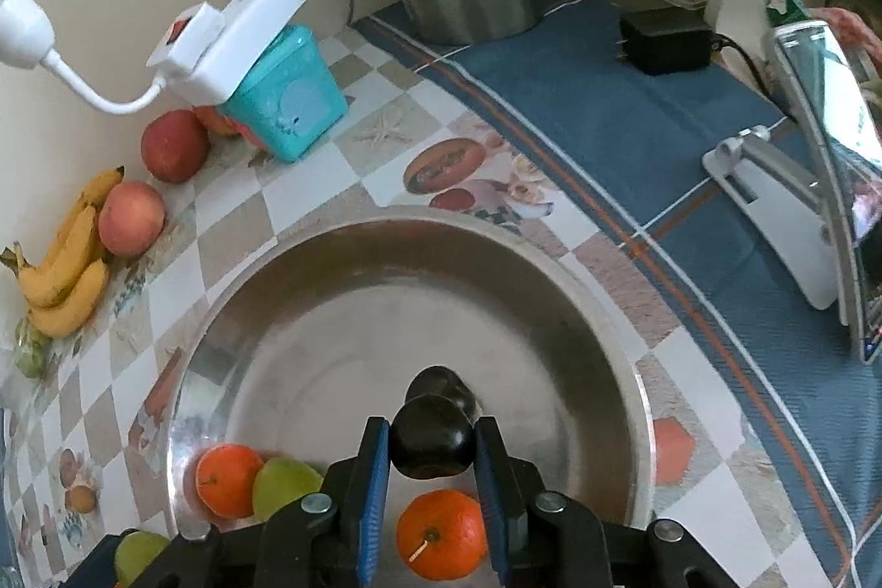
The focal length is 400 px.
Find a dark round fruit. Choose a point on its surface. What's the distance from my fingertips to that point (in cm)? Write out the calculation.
Where the fingertips would meet: at (430, 436), depth ≈ 12.9 cm
Dark round fruit: at (430, 432), depth ≈ 10.9 cm
Forward = object depth − fingertip depth = 10.9 − 12.9 = -2.0 cm
Right of the fingertips ≈ 0.0 cm
Down from the fingertips ≈ -0.7 cm
Distance = √(forward² + right² + down²) = √((-2.0)² + 0.0² + (-0.7)²) = 2.1 cm
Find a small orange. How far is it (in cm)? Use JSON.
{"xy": [441, 534], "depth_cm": 12.6}
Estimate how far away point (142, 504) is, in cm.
20.5
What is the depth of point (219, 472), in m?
0.159
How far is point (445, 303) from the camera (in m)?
0.185
